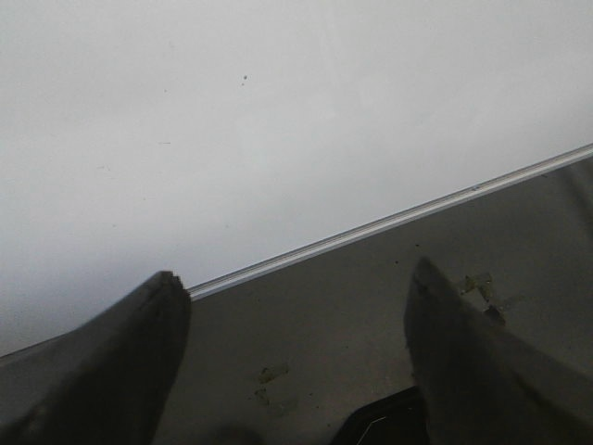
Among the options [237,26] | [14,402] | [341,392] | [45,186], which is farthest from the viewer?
[341,392]

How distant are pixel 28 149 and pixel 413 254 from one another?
3.161 ft

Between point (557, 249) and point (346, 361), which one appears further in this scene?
point (557, 249)

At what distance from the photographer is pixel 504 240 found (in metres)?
1.14

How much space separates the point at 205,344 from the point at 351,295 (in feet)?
1.19

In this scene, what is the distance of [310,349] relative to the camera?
1054 mm

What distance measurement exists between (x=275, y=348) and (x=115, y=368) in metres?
1.02

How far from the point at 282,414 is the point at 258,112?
857mm

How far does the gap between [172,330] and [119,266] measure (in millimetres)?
306

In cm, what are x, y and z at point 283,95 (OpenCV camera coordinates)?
(-1.0, -7.8, 33.5)

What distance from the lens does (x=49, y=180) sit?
318mm

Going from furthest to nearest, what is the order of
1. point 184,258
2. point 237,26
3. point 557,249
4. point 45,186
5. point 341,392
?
point 557,249 > point 341,392 > point 184,258 > point 45,186 > point 237,26

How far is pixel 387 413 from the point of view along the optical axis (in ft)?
3.03

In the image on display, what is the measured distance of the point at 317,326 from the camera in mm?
1071

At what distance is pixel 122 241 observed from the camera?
0.37 m

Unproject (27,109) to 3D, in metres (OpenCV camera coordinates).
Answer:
(-0.167, -0.057, 0.284)

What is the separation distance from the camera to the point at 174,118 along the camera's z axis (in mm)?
318

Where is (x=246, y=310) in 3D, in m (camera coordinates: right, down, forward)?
(-0.123, 0.258, 1.087)

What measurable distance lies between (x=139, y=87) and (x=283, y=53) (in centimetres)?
9.9

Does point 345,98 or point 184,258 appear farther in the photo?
point 184,258

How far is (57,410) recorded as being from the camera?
0.07m

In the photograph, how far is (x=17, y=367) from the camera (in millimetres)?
71

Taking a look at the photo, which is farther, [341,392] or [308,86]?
[341,392]
